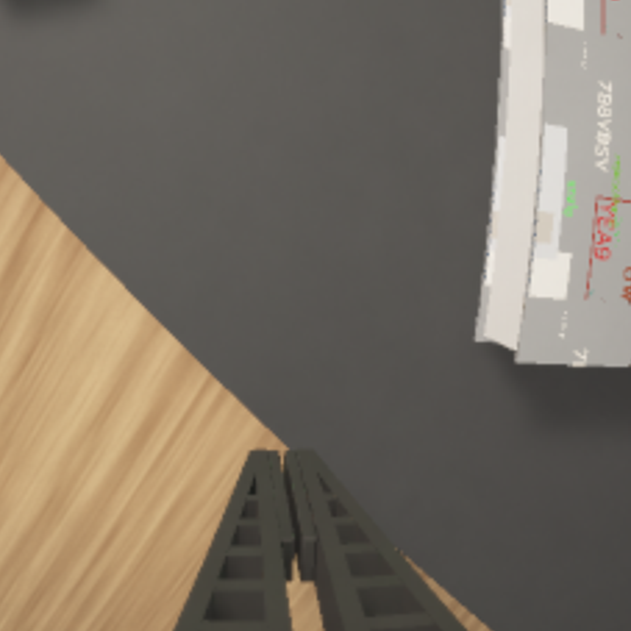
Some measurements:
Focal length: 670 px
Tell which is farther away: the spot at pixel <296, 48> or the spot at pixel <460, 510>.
Looks like the spot at pixel <460, 510>.
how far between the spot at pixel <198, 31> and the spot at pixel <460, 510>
It comes to 13.0 centimetres.
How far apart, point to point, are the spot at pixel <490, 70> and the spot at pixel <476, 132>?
They're about 1.5 centimetres apart.
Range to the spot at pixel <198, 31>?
I'd say 13.7 centimetres.
